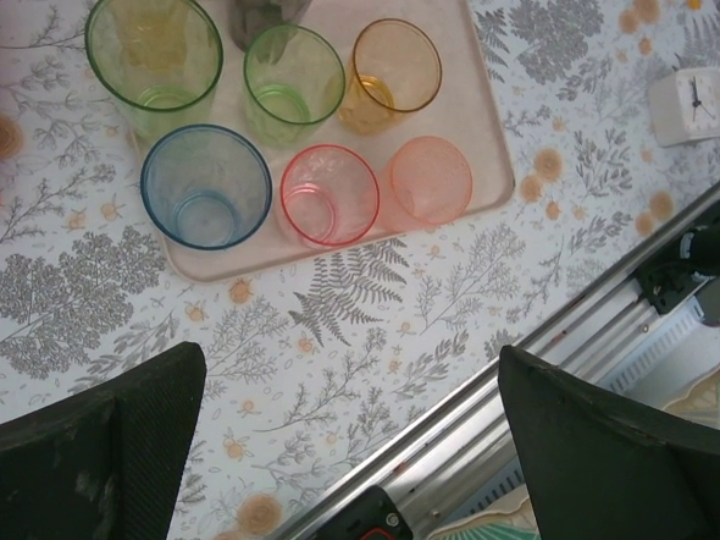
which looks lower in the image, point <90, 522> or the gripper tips Point <90, 522>
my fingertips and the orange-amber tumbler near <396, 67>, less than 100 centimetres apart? Yes
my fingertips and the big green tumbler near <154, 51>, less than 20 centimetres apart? No
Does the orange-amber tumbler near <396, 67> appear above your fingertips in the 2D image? Yes
